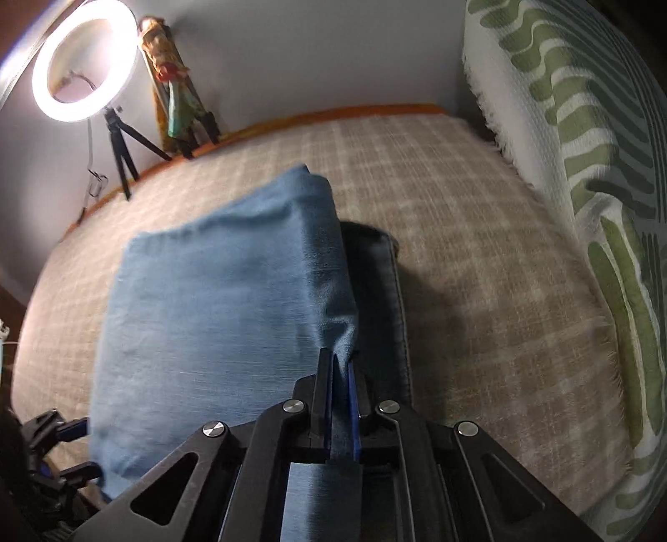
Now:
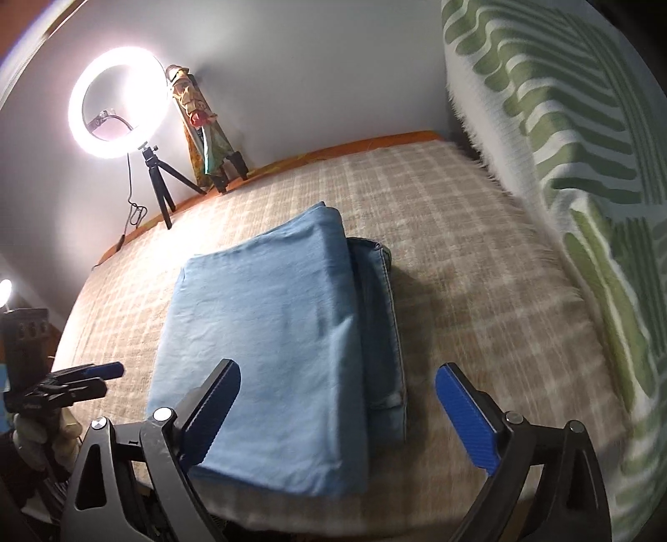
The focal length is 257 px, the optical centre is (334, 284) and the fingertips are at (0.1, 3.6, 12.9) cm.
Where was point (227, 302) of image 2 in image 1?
[169, 303]
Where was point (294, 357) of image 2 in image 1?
[256, 384]
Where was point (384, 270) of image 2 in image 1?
[394, 276]
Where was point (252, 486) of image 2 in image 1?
out of view
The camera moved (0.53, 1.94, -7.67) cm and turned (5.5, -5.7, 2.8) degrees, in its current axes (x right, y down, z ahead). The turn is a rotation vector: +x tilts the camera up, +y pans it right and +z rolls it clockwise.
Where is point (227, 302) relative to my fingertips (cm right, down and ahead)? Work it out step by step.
In image 1: (169, 303)
Lens distortion: too large to triangulate
Depth by eye: about 24.3 cm
Right of the camera: about -10.8 cm
Down from the camera: about 1.7 cm
From the fingertips = (right, down, depth) - fingertips = (-10.8, 1.7, 24.3) - (0.1, 3.6, 12.9) = (-10.9, -1.9, 11.4) cm
Between the fingers? no
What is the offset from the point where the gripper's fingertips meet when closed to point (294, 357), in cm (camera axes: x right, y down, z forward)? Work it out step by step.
In image 1: (256, 384)
Lens distortion: too large to triangulate
Depth by eye: about 19.0 cm
Right of the camera: about -3.1 cm
Down from the camera: about 5.6 cm
From the fingertips = (right, down, depth) - fingertips = (-3.1, 5.6, 19.0) - (0.1, 3.6, 12.9) = (-3.2, 2.0, 6.1) cm
Between the fingers? no
